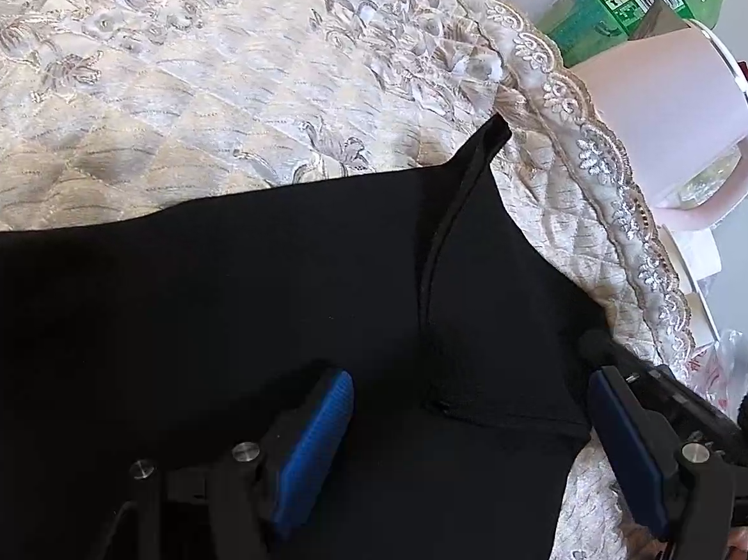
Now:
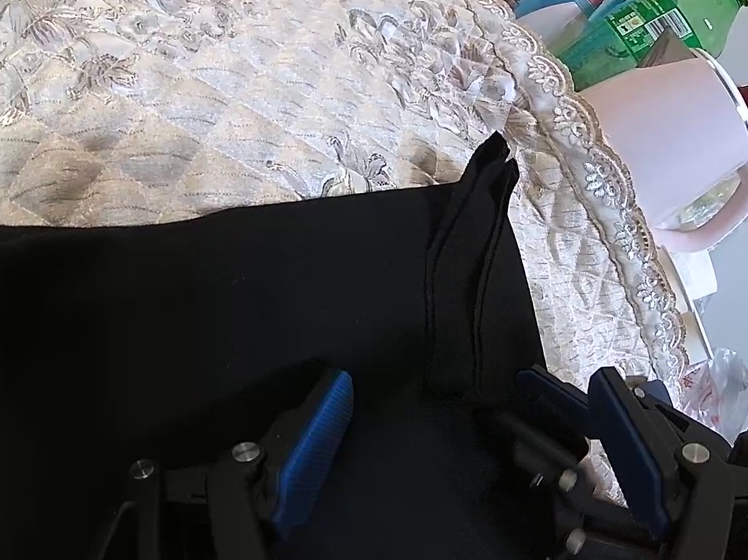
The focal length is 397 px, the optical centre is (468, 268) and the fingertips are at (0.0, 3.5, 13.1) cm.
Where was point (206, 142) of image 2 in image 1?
[170, 134]
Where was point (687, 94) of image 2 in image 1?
[682, 65]
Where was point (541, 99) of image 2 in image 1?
[529, 76]
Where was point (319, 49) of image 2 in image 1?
[293, 34]
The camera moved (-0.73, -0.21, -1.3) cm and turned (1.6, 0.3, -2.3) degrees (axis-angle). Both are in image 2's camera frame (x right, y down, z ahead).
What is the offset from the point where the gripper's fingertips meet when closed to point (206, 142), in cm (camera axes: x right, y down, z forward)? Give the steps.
In image 1: (170, 134)
Lens distortion: too large to triangulate
Depth by eye ≈ 12.2 cm
Right of the camera ≈ -10.0 cm
Down from the camera ≈ -4.8 cm
From the fingertips = (right, down, depth) - fingertips = (-10.0, -4.8, 12.2) - (0.0, 3.5, 13.1) = (-10.0, -8.3, -0.9) cm
Between the fingers? no
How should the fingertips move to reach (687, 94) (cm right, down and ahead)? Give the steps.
In image 1: (682, 65)
Lens distortion: too large to triangulate
Depth by eye ≈ 24.8 cm
Right of the camera ≈ 16.7 cm
Down from the camera ≈ -13.3 cm
From the fingertips = (right, down, depth) - fingertips = (16.7, -13.3, 24.8) - (0.0, 3.5, 13.1) = (16.7, -16.8, 11.7) cm
Between the fingers? no
